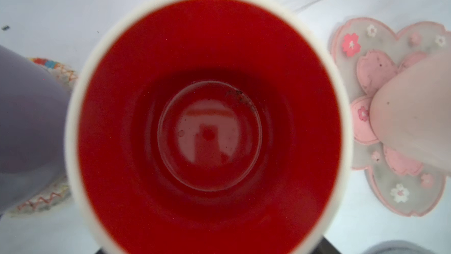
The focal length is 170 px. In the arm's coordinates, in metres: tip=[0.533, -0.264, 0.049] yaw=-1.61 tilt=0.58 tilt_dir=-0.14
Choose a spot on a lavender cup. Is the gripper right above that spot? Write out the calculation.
Lavender cup: at (16, 131)
Going straight down, the gripper lands at: (213, 199)
Offset right in the image ≈ -0.083 m
Offset up in the image ≈ 0.045 m
Image right, in the arm's axes = (cos(yaw), sin(yaw)) = (cos(-1.61), sin(-1.61)) = (-0.039, -0.999)
Image up, in the arm's axes = (-sin(yaw), cos(yaw)) = (0.999, -0.039)
Move = offset right × image right + offset up × image up = -0.083 × (-0.039, -0.999) + 0.045 × (0.999, -0.039) = (0.048, 0.081) m
New position = tip + move = (0.533, -0.264) + (0.048, 0.081) = (0.581, -0.183) m
Length of the move = √(0.048² + 0.081²) = 0.094 m
Lined up (within 0.02 m)? 0.094 ≥ 0.02, so no
